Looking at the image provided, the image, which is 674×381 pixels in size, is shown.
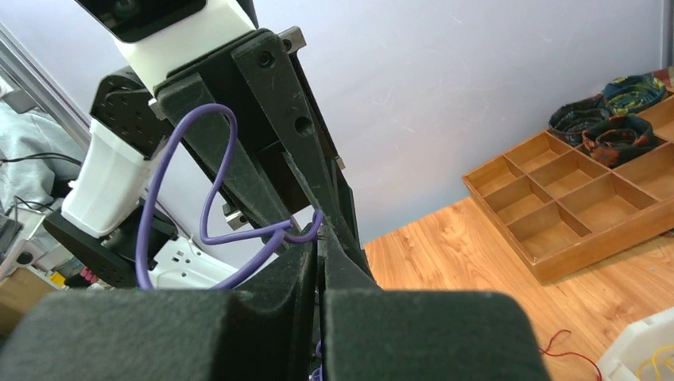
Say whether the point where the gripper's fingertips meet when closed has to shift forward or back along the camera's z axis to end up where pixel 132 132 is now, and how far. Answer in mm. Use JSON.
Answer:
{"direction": "forward", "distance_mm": 127}

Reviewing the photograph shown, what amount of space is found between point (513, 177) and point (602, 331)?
31.7cm

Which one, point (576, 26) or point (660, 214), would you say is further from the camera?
point (576, 26)

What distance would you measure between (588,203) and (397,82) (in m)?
0.366

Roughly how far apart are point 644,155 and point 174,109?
24.38 inches

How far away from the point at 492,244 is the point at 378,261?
0.211 metres

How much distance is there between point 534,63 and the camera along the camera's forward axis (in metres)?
0.628

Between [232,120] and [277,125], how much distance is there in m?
0.020

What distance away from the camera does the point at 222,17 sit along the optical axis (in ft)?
0.487

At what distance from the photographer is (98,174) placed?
0.330 m

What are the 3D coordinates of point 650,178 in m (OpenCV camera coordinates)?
(0.469, -0.015, 0.501)

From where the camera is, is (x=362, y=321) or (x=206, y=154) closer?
(x=362, y=321)

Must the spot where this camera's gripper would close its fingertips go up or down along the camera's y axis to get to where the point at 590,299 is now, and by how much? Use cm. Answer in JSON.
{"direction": "down", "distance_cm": 12.5}

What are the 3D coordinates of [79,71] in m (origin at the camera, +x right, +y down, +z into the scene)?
(-0.428, -0.198, 0.569)

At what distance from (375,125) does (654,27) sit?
0.530 metres

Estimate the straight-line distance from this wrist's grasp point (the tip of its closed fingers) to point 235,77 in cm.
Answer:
7.9

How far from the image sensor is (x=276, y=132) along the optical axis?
15.3cm

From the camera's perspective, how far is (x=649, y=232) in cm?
44.4

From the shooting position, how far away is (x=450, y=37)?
594 millimetres

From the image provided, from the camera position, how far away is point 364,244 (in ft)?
2.544

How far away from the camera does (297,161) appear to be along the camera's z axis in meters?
0.155

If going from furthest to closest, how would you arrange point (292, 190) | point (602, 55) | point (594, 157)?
point (602, 55) → point (594, 157) → point (292, 190)

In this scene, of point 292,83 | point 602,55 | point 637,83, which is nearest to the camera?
point 292,83

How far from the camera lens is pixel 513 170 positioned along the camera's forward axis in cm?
64.5

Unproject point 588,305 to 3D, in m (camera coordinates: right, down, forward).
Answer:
(0.328, 0.150, 0.436)

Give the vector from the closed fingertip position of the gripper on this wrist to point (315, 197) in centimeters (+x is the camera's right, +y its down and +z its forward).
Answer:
(-0.2, -1.6, 0.6)

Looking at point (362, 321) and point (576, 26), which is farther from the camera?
point (576, 26)
